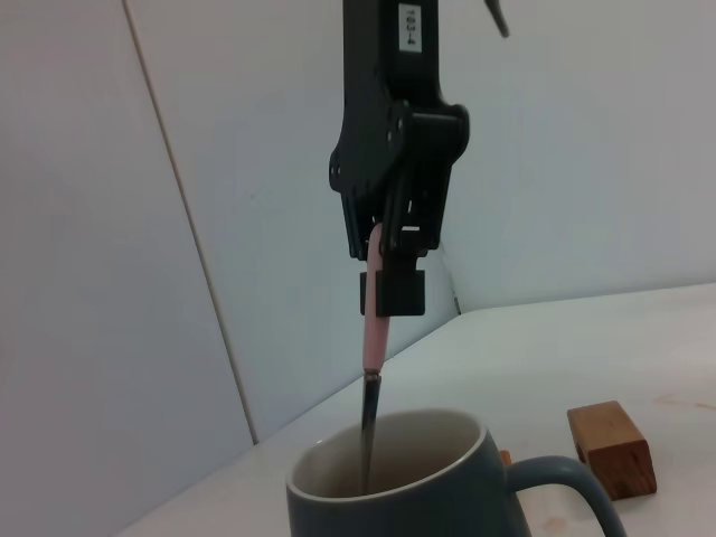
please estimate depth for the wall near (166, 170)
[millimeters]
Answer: Relative to the camera, the wall near (166, 170) sits at a depth of 538 millimeters.
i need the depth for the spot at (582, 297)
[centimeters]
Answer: In this image, the depth of the spot at (582, 297) is roughly 75.2 centimeters.
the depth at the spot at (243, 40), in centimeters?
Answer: Looking through the camera, the spot at (243, 40) is about 62.2 centimeters away.
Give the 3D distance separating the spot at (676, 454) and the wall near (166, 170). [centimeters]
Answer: Measured point to point, the spot at (676, 454) and the wall near (166, 170) are 40.3 centimeters apart.
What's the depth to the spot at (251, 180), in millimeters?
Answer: The camera is separated from the spot at (251, 180) by 606 millimeters.
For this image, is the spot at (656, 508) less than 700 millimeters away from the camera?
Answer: yes
